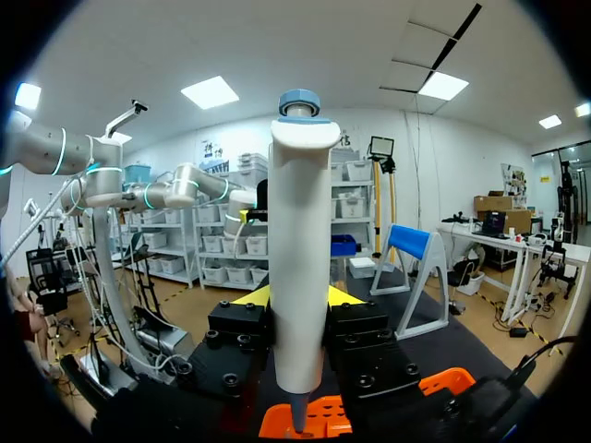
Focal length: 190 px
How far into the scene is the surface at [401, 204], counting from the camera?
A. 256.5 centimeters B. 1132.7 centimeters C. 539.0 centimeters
A.

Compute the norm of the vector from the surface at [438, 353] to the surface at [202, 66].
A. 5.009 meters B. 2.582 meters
B.

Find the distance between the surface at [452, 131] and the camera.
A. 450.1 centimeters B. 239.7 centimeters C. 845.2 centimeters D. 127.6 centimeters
B.

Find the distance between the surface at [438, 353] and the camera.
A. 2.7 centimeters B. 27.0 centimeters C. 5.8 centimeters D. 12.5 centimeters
B.

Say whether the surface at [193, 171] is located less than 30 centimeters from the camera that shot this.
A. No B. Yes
A.

